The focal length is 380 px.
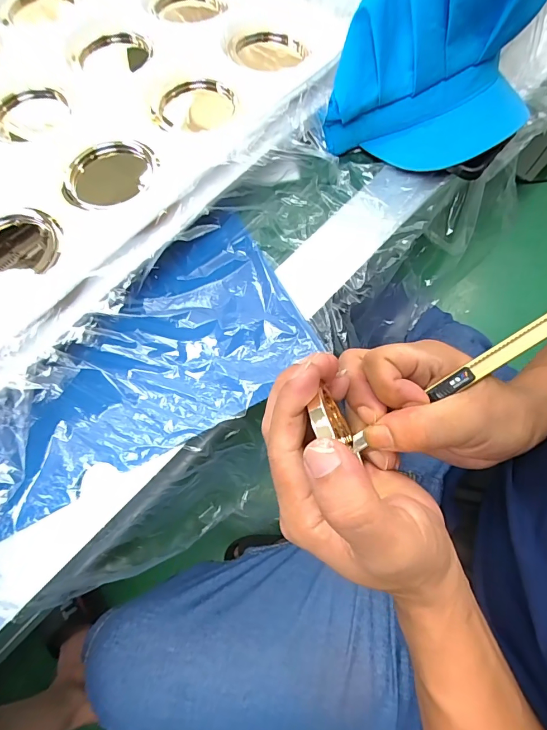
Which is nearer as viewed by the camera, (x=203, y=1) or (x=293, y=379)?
(x=293, y=379)

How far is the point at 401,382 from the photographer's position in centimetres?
20.8

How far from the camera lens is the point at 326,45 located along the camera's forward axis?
1.069ft

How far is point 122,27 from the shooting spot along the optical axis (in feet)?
1.11

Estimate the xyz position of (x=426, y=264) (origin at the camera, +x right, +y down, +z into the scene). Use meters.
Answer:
(0.147, -0.096, 0.368)

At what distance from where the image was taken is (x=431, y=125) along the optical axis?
31.1 cm

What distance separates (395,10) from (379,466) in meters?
0.32

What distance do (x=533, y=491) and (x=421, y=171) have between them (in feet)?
0.86

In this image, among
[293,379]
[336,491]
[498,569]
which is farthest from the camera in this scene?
[498,569]

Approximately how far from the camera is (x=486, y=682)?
18.2cm

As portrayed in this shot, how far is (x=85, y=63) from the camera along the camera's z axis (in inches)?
12.77

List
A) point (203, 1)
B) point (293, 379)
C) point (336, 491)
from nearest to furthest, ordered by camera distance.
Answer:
1. point (336, 491)
2. point (293, 379)
3. point (203, 1)

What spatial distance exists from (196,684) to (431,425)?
0.950ft

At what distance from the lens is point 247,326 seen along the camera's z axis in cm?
27.4

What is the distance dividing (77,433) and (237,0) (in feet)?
1.36

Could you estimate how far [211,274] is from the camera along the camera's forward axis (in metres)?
0.29

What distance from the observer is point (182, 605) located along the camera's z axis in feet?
1.13

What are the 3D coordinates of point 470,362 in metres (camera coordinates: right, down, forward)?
(0.110, -0.001, 0.214)

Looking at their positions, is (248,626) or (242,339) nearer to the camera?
(242,339)

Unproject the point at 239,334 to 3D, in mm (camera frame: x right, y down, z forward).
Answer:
(-25, -22, 273)

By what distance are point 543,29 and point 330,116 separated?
23.8cm

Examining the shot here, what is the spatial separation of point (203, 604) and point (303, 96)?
43.9cm

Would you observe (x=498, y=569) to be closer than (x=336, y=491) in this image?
No
